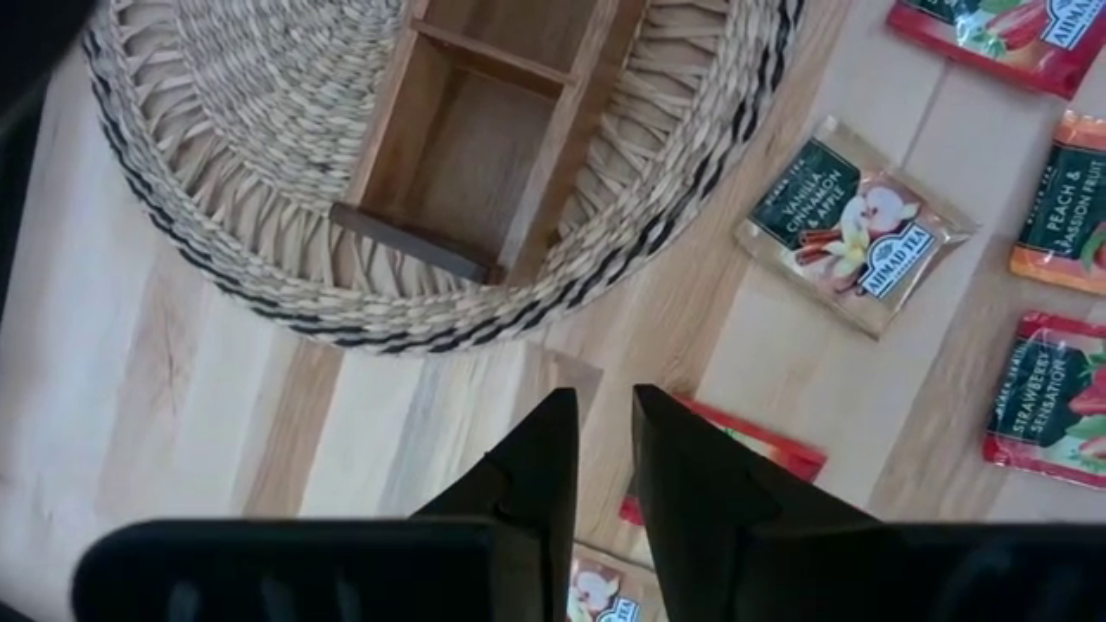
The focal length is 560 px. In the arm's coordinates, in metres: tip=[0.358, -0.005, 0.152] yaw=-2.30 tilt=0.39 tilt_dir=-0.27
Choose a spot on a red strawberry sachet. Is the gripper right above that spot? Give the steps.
Red strawberry sachet: pixel (1046, 429)
Going straight down, the gripper lands at: (638, 356)
Offset right in the image ≈ 0.168 m
Offset up in the image ≈ -0.029 m
Image right, in the arm's axes = (cos(yaw), sin(yaw)) = (cos(-2.30), sin(-2.30)) = (-0.666, -0.746)
Image up, in the arm's axes = (-sin(yaw), cos(yaw)) = (0.746, -0.666)
Move = offset right × image right + offset up × image up = 0.168 × (-0.666, -0.746) + (-0.029) × (0.746, -0.666) = (-0.134, -0.106) m
New position = tip + move = (0.358, -0.005) + (-0.134, -0.106) = (0.224, -0.111) m
Distance to move = √((-0.134)² + (-0.106)²) = 0.171 m
Lined up (within 0.02 m)? 0.171 ≥ 0.02, so no
